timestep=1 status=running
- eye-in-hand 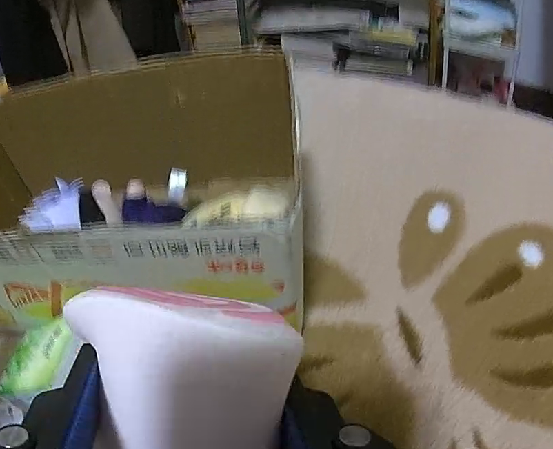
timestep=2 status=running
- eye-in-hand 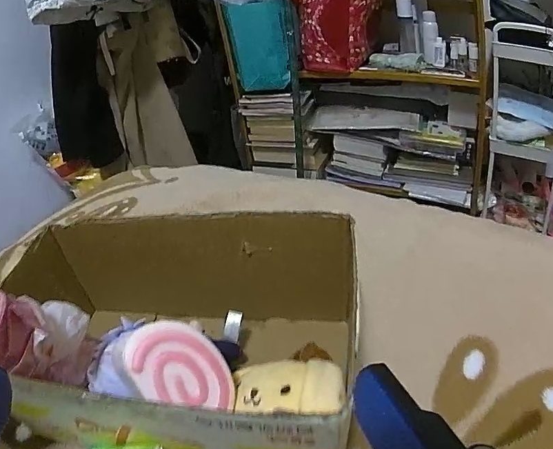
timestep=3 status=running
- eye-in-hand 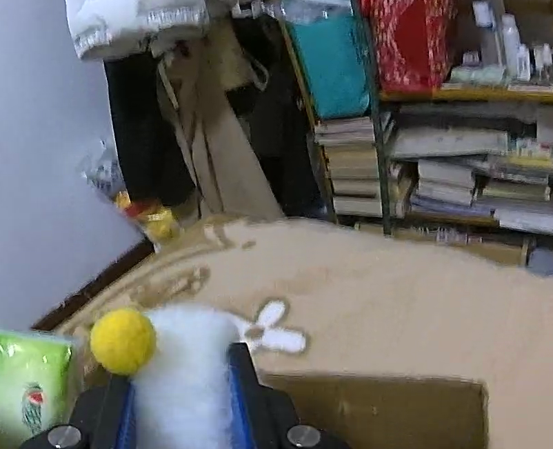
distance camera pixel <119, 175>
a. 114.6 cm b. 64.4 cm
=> a.
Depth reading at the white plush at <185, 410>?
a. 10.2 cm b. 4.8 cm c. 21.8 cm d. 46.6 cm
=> a.
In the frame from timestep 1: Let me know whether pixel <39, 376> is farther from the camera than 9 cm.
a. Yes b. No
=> a.
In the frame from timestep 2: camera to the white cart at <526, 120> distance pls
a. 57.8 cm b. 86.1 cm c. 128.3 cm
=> b.
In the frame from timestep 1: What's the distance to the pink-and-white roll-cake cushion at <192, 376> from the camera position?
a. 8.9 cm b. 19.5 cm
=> a.
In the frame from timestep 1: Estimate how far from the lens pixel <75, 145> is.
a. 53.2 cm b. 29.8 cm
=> b.
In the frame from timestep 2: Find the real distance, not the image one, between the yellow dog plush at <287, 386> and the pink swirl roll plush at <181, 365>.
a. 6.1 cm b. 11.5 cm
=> a.
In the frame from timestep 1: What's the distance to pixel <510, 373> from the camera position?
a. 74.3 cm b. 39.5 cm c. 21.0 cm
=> c.
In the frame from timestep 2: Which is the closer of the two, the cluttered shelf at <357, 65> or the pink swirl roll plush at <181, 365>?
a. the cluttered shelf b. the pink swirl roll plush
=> b.
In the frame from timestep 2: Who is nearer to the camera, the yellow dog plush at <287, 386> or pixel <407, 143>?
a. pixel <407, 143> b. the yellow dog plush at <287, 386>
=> b.
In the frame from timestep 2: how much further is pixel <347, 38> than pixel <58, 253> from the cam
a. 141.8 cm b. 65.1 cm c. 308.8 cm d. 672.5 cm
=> b.
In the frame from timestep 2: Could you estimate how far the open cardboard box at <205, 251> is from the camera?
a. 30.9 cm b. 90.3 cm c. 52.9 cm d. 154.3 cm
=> a.
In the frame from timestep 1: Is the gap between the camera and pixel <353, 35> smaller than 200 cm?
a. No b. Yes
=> b.
